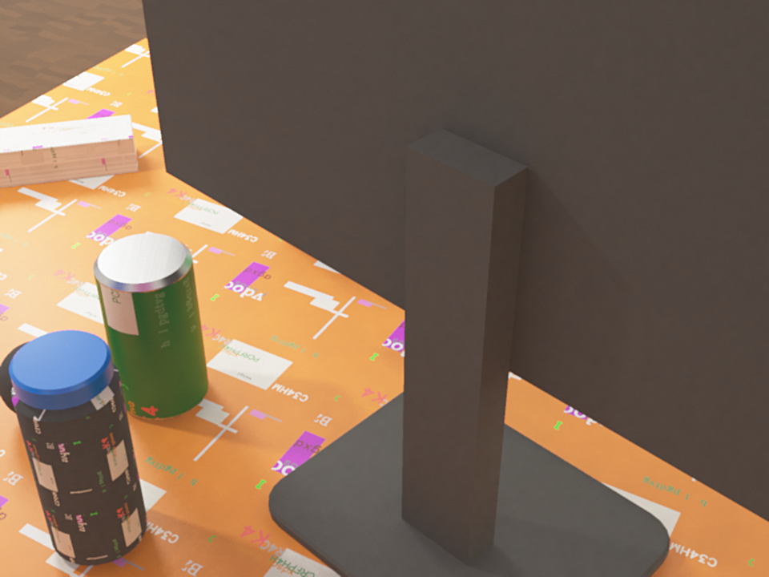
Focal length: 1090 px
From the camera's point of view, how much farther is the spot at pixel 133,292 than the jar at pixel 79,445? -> Around 9.7 centimetres, I think.
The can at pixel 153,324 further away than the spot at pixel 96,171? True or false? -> False
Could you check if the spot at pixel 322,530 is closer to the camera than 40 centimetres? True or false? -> False
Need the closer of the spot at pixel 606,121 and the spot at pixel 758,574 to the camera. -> It's the spot at pixel 606,121.
